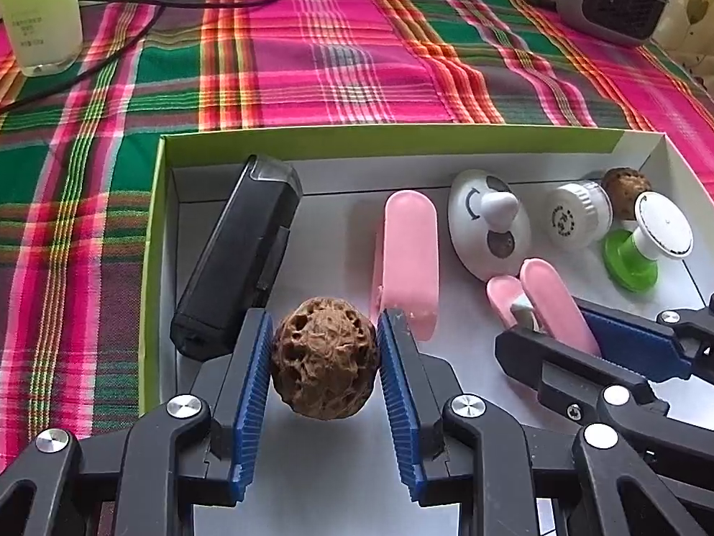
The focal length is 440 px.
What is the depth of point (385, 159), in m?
0.165
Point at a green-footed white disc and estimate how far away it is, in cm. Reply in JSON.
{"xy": [648, 239], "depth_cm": 14.1}
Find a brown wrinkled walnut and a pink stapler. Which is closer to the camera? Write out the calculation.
Brown wrinkled walnut: at (321, 361), depth ~ 10.0 cm
Pink stapler: at (408, 253), depth ~ 13.4 cm
Depths: 10.0 < 13.4
Answer: brown wrinkled walnut
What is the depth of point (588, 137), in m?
0.174
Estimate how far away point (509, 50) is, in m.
0.277
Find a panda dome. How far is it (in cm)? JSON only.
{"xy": [490, 217], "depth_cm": 14.8}
